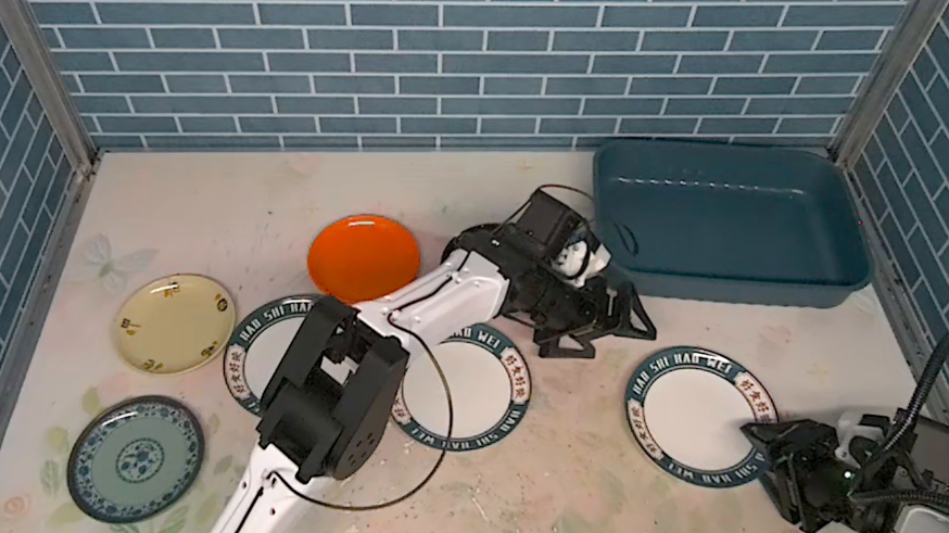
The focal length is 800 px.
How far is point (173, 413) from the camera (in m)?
0.953
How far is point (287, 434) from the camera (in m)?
0.676
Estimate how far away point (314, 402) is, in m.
0.655
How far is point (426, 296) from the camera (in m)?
0.710
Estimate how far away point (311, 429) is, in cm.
64.3
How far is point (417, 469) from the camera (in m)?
0.923
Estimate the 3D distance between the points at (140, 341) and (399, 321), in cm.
49.9
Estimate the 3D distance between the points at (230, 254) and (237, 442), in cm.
28.3
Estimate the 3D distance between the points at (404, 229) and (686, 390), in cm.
44.1
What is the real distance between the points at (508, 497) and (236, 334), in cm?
39.3
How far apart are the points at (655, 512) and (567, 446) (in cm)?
11.9
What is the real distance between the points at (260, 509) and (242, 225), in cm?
57.8
